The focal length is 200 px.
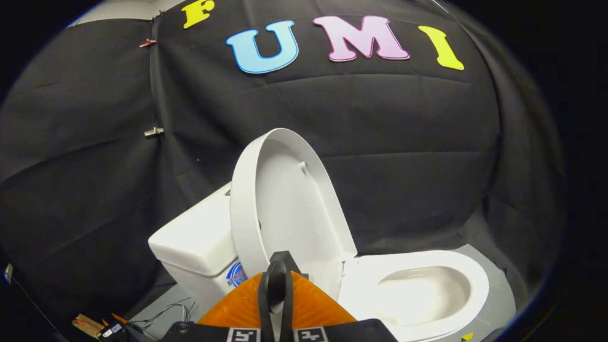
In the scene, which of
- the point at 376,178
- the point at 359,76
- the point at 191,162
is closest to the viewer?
the point at 359,76

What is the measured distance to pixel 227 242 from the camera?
0.169 metres

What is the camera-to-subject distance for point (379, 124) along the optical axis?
0.738 m

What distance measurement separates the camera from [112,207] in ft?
1.961

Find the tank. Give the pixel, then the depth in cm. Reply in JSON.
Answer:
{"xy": [195, 250], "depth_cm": 14.6}

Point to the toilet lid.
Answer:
(285, 205)

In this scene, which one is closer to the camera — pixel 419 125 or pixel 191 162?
pixel 419 125

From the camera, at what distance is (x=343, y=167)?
815 mm

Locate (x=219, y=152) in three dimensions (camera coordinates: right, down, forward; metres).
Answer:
(-0.394, -0.110, 0.896)

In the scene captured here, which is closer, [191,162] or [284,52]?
[284,52]

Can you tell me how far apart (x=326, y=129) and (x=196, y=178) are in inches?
27.72

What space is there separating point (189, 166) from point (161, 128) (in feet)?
0.990

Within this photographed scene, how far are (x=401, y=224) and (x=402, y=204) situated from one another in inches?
4.87

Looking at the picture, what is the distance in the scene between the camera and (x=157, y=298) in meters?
0.694

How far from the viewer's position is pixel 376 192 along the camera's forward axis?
0.822m

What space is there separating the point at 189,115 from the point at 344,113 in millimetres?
733

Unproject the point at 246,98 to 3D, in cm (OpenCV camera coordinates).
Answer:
(-23.4, -36.4, 78.7)

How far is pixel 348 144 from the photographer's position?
78.5cm

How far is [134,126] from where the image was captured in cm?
73.0
